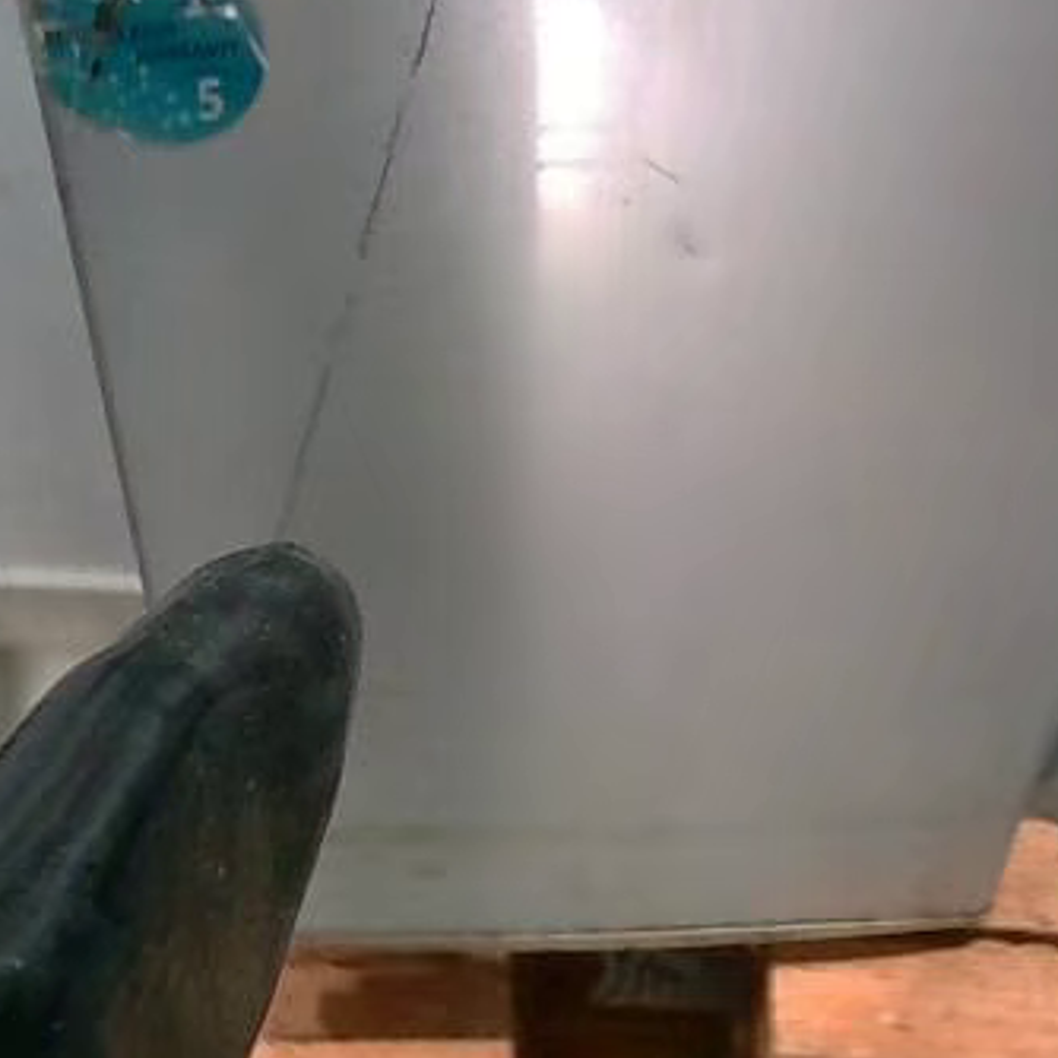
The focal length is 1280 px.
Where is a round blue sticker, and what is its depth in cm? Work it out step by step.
Pixel: (150, 42)
Edges: (37, 27), (263, 60)
Apparent span = sqrt((263 - 37)^2 + (60 - 27)^2) = 228 px
True span: about 7.0 cm
Distance = focal length * true span / apparent span = 1280 * 7.0 / 228 = 39.3 cm
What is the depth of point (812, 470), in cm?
53.4
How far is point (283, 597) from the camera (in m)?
0.089
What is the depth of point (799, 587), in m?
0.572
